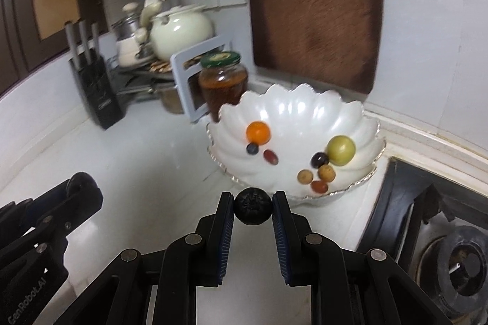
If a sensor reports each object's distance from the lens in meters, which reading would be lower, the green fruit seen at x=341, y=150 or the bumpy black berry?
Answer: The bumpy black berry
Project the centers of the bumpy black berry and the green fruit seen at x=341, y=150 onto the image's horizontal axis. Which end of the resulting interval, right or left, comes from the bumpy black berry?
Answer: Left
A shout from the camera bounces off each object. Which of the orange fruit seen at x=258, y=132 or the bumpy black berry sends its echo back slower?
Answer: The orange fruit
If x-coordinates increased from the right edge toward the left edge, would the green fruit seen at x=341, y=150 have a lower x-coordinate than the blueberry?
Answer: Yes
